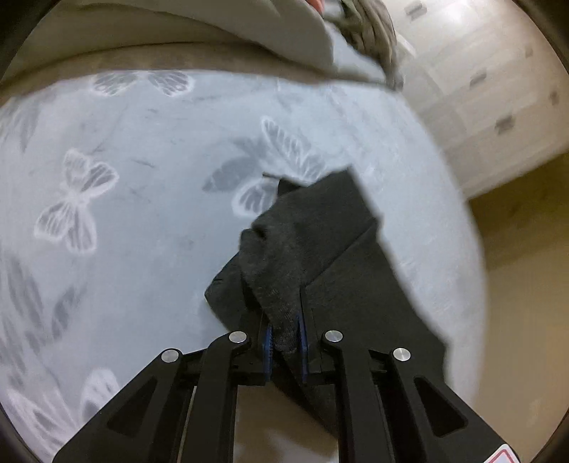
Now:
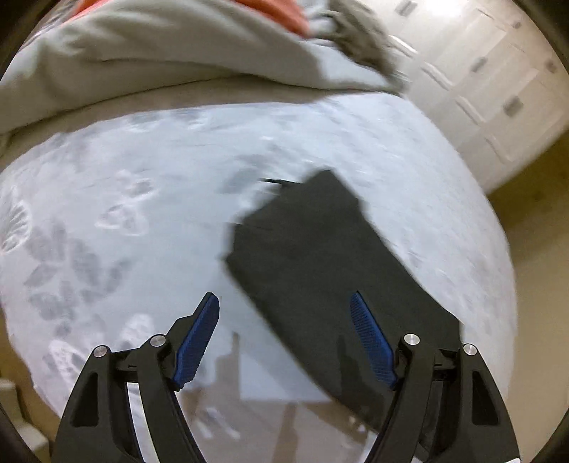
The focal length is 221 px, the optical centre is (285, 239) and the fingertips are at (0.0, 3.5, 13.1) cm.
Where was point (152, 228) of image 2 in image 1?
[107, 241]
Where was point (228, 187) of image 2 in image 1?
[215, 181]
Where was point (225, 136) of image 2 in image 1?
[215, 110]
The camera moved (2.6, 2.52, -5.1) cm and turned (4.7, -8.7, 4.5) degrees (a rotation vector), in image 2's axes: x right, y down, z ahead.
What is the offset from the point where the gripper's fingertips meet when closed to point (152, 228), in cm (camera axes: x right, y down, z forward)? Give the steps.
Same point in image 1: (107, 241)
Lens distortion: too large to triangulate
Depth: about 15.4 cm
Right of the camera: about -10.7 cm
Down from the camera: about -0.9 cm
From the fingertips = (right, down, depth) - fingertips = (-10.7, -0.9, 15.4) - (0.0, 3.5, 13.1) = (-10.7, -4.4, 2.3) cm
Between the fingers? no
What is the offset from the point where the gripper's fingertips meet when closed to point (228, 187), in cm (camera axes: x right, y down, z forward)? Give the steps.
Same point in image 1: (215, 181)
Lens distortion: small
With the camera's turn undone = (215, 181) rotated by (-4.7, 8.7, -4.5) degrees = (248, 206)
Parallax in x = 248 - 228 = 20 px
Pixels from centre = 248 - 285 = -37 px
Depth = (focal length * move right - pixels from centre * move ahead) / parallax = (221 * 2.6 - (-37) * (-5.1)) / 20 = (574.6 - 188.7) / 20 = 385.9 / 20 = 19.3 cm
Right of the camera: about -5.2 cm
Down from the camera: about -4.8 cm
From the fingertips = (right, down, depth) - fingertips = (-5.2, -4.8, 19.3) - (0.0, 3.5, 13.1) = (-5.2, -8.3, 6.2) cm
Between the fingers? no
